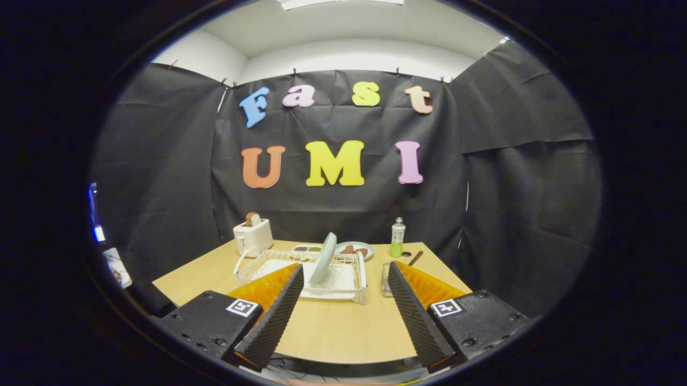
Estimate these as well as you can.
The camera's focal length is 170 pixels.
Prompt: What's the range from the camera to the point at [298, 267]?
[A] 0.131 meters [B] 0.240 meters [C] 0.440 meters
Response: A

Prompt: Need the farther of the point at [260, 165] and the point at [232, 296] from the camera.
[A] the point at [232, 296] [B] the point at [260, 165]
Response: B

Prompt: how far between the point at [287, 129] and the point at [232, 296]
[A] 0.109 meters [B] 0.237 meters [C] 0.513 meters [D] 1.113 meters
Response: D

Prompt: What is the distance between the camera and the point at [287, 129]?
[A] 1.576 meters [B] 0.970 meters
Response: B

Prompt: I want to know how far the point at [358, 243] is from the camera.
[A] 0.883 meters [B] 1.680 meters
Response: A

